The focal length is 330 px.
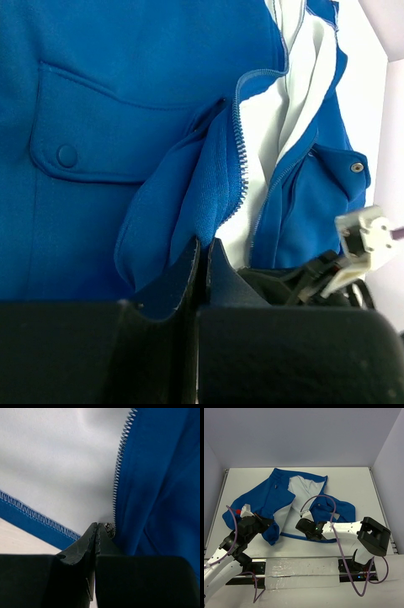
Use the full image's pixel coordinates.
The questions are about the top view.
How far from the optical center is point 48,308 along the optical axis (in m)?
0.03

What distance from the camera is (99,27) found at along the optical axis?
0.737 ft

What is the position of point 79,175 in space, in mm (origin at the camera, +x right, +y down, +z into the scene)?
(-78, -17, 215)

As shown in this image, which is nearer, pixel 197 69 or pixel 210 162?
pixel 210 162

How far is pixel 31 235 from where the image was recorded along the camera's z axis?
198 mm

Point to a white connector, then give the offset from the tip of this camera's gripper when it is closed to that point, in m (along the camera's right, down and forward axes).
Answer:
(364, 235), offset (0.119, 0.007, 0.089)

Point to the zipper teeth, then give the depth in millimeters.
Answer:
[243, 160], 164 millimeters

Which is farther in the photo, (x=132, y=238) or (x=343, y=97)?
(x=343, y=97)

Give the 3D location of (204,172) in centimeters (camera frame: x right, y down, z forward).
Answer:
(0.2, -1.4, 15.5)

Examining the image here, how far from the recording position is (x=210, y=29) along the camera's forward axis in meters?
0.28

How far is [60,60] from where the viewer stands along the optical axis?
208 mm

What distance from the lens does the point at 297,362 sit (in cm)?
2.9

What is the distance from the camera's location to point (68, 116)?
0.21 m

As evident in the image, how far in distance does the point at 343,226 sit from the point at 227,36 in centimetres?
18.9

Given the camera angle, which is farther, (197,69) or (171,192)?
(197,69)

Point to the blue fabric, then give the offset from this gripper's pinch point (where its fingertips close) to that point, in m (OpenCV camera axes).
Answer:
(121, 84), offset (-0.059, -0.102, 0.087)

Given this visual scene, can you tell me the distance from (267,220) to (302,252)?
0.217 ft

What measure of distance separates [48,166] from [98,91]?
61mm

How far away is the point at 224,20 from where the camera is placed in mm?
286

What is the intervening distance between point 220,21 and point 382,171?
0.65 m
